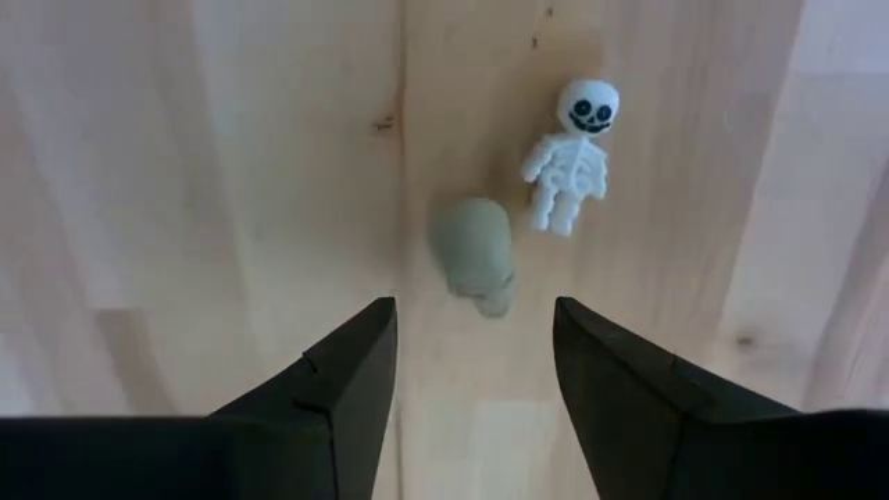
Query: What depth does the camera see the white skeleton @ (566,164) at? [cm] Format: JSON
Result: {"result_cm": 10.1}
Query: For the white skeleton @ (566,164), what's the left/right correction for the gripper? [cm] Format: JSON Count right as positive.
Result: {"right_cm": 1.7}
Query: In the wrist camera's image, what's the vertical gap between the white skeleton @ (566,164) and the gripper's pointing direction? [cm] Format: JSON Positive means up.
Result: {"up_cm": 3.8}
